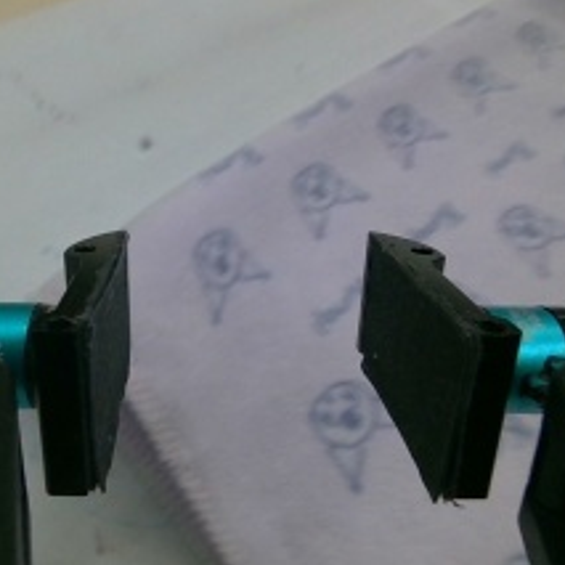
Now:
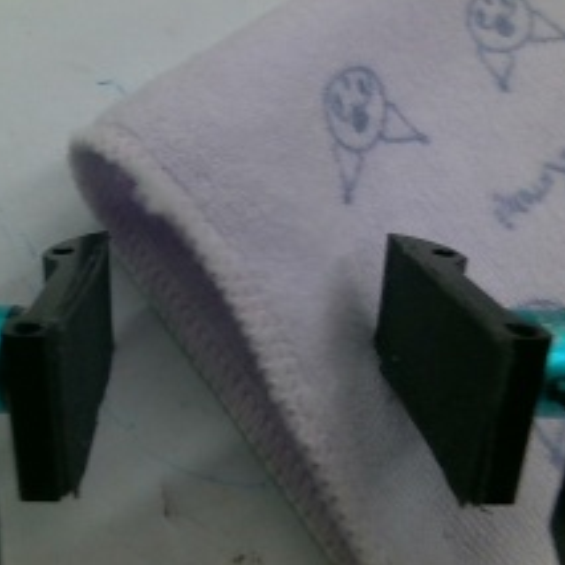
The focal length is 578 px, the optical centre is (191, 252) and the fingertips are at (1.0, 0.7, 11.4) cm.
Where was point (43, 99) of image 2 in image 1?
[4, 264]
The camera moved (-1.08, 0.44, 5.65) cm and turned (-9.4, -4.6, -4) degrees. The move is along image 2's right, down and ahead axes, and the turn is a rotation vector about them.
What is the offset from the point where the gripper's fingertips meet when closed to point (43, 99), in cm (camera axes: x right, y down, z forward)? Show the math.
In image 1: (4, 264)
Lens distortion: small
With the camera's turn undone = (4, 264) rotated by (9.4, 4.6, 4) degrees = (55, 158)
Parallax in y = 158 - 99 = 59 px
Pixels from centre = 158 - 252 = -94 px
Depth = (focal length * move down - pixels from centre * move ahead) / parallax = (578 * 0.44 - (-94) * 5.65) / 59 = (254.32 - (-531.1)) / 59 = 785.42 / 59 = 13.3 cm
Right of the camera = (x - centre x) * depth / focal length = (43 - 191) * 13.3 / 578 = -3.4 cm
Down from the camera = (y - centre y) * depth / focal length = (99 - 252) * 13.3 / 578 = -3.5 cm
From the fingertips = (right, down, depth) - fingertips = (-3.4, -3.5, 13.3) - (1.0, 0.7, 11.4) = (-4.4, -4.2, 1.9) cm
Between the fingers? no
